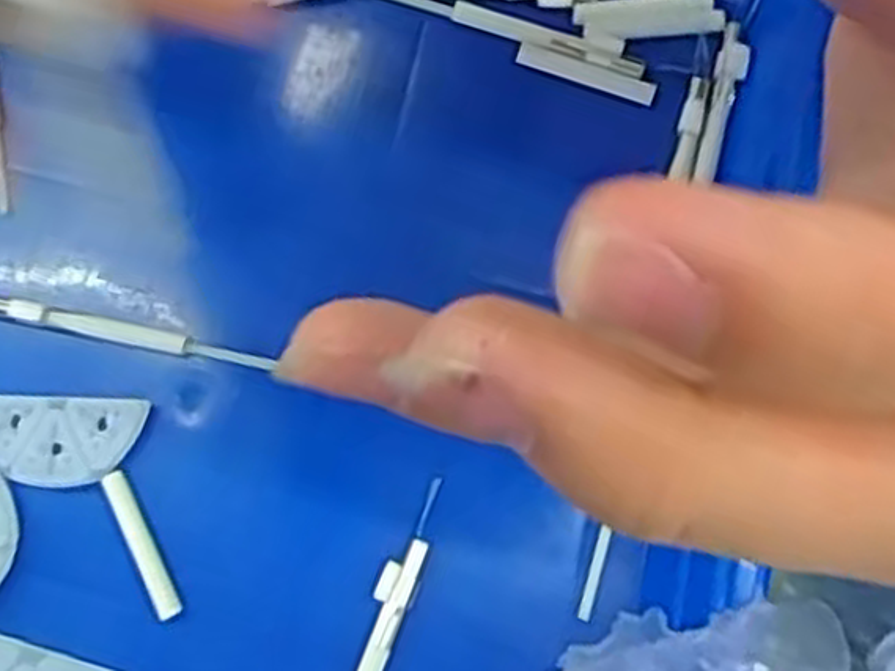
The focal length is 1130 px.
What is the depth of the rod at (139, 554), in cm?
24.7
